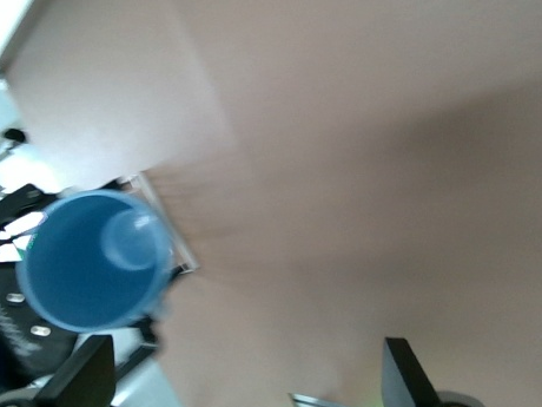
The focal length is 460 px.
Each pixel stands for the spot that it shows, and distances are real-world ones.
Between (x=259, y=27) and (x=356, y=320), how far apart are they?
448 mm

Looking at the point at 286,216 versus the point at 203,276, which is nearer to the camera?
the point at 286,216

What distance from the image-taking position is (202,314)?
40.59 inches

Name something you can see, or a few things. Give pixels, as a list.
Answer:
- cup (93, 260)

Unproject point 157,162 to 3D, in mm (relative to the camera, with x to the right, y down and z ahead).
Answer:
(-215, -79, 867)

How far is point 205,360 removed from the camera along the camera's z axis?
3.716ft

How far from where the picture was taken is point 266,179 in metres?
0.69

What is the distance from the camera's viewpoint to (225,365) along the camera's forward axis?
1070mm

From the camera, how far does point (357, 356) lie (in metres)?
0.74

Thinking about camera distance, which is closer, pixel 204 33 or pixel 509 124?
pixel 509 124

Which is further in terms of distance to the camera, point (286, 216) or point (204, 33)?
point (286, 216)

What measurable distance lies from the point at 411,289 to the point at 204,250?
0.43 metres

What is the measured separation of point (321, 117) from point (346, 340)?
1.231 feet

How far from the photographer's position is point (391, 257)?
23.67 inches

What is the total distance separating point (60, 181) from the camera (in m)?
1.21

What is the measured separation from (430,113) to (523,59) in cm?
10.5

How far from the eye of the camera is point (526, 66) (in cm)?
39.7

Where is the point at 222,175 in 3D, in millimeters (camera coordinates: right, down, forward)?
(-80, -47, 755)
